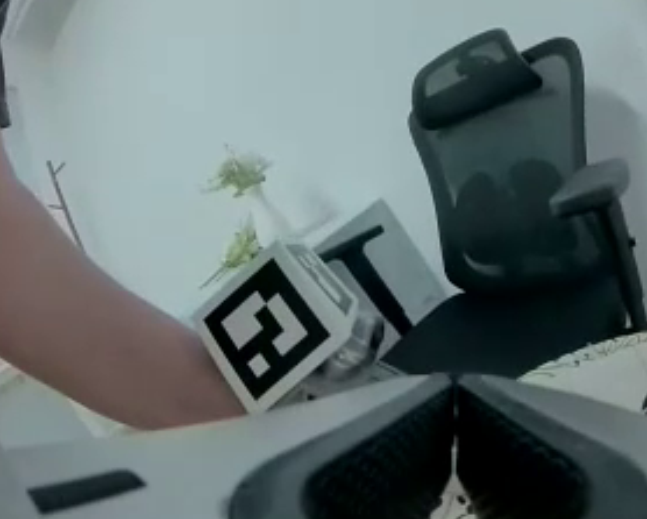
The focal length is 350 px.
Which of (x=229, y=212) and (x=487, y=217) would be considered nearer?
(x=487, y=217)

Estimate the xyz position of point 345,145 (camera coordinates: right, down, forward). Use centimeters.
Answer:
(6.4, -39.2, 119.3)

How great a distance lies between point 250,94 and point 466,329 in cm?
118.3

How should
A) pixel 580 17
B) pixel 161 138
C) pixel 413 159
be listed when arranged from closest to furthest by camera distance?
1. pixel 580 17
2. pixel 413 159
3. pixel 161 138

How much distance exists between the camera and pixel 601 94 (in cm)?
68.0

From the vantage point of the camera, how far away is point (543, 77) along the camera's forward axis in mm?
623

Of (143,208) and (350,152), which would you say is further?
(143,208)

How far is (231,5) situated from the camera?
49.78 inches

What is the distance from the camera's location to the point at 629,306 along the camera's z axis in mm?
438

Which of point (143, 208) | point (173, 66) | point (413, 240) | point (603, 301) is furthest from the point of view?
point (143, 208)

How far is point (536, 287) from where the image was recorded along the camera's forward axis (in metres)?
0.763

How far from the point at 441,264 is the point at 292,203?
62.9 centimetres

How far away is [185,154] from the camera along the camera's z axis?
1695 mm

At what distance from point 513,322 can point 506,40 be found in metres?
0.641

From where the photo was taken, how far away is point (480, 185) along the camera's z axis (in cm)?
82.2

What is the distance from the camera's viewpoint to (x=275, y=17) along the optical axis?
1170mm

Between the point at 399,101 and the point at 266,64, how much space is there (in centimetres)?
57.0

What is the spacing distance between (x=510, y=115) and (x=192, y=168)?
1456 millimetres

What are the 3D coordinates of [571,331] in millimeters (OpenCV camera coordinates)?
(444, 151, 541)

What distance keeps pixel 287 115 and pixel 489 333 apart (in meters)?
1.041

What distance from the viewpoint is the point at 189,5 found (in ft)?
4.566

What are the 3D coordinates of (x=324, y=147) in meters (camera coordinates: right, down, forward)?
(-0.008, -0.396, 1.245)
